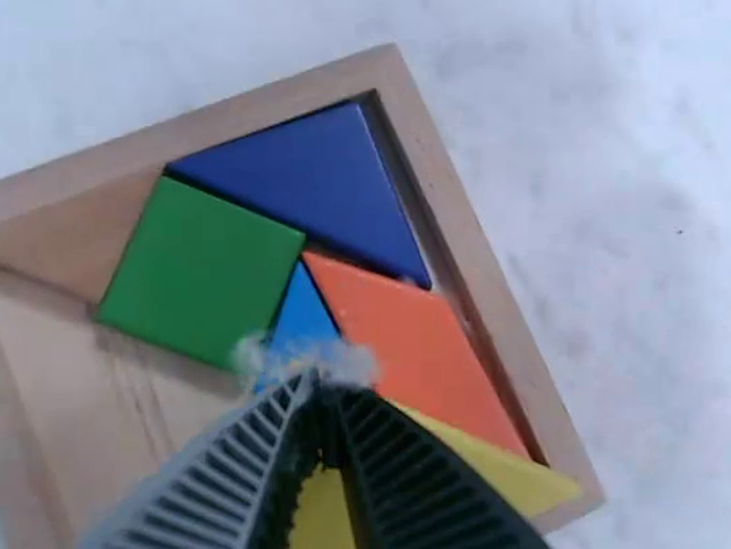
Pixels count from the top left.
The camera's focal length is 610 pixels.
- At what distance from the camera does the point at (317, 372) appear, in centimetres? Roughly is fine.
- Estimated at 11 cm.
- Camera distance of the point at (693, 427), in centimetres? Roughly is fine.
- Its depth is about 14 cm.
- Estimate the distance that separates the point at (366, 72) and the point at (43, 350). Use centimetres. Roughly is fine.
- Just about 9 cm.
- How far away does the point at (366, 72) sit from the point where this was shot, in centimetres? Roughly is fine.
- Somewhere near 14 cm.
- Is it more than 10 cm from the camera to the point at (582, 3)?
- yes
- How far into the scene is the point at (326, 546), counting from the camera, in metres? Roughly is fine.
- 0.13 m, roughly.
